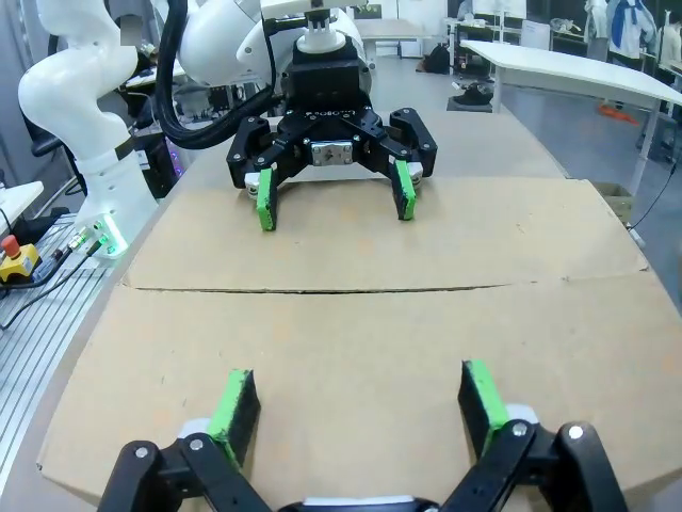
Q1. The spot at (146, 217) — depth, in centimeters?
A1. 65.4 centimeters.

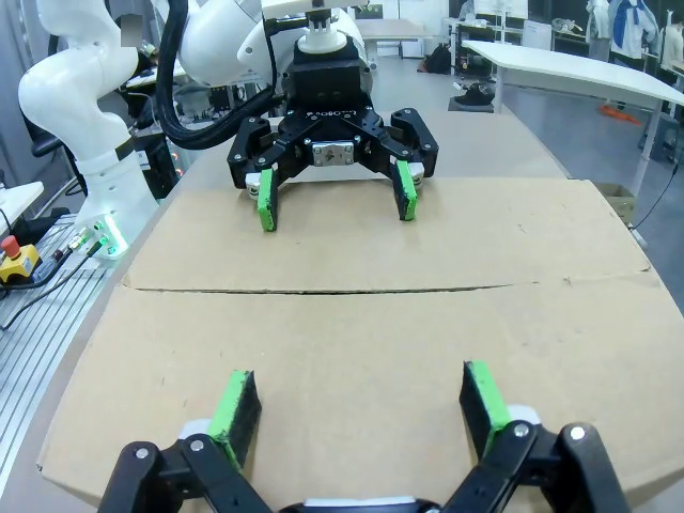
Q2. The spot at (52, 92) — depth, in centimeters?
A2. 39.8 centimeters.

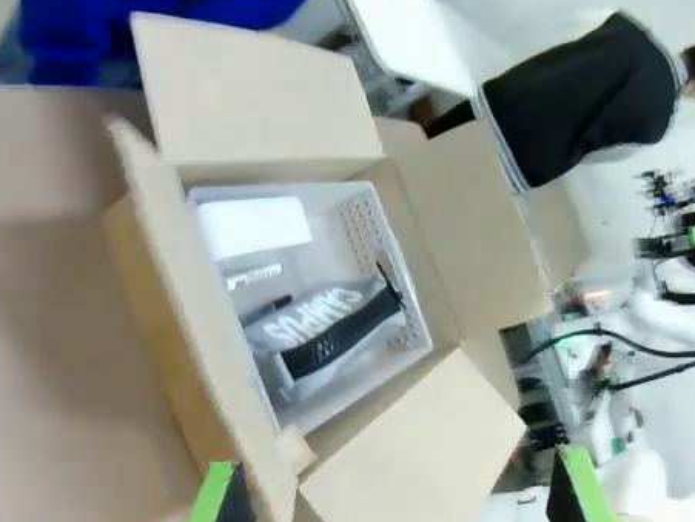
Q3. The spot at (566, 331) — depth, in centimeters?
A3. 191.7 centimeters.

